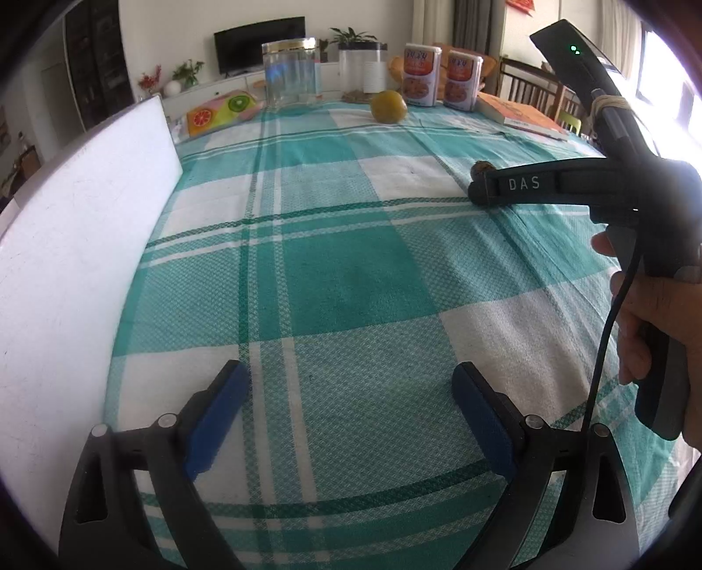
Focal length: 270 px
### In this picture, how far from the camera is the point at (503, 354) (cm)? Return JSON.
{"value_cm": 11.6}

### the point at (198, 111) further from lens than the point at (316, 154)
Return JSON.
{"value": true}

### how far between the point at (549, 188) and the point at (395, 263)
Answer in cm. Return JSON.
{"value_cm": 12.0}

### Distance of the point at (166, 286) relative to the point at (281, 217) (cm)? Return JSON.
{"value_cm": 9.2}

